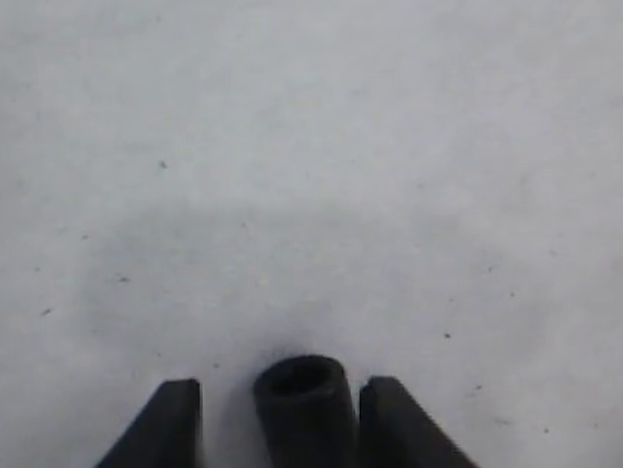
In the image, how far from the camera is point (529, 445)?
17.3cm

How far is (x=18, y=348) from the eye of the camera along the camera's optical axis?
0.437 feet

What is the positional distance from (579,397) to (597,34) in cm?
8.1

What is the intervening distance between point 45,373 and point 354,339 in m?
0.062

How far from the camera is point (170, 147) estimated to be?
0.430 ft

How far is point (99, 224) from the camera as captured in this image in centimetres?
13.1

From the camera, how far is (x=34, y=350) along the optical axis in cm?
13.4

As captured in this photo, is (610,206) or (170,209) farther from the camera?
(610,206)

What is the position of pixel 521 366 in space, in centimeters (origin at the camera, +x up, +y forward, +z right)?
(-2.9, 16.6, 4.7)

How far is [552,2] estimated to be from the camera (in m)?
0.144

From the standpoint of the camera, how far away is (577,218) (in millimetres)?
159

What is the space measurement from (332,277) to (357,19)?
0.051 metres

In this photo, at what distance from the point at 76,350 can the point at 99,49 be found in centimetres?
5.6

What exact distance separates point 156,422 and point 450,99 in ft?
0.279

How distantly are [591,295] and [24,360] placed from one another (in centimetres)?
12.0

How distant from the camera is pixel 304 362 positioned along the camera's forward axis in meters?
0.144

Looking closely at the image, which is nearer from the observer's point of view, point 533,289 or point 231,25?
point 231,25

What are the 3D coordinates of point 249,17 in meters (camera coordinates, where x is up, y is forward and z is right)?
(0.039, 0.129, -0.011)

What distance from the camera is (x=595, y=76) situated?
15.1 centimetres

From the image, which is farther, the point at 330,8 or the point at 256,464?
the point at 256,464

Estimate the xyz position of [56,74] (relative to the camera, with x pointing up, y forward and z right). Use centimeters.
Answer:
(2.7, 12.2, -4.4)
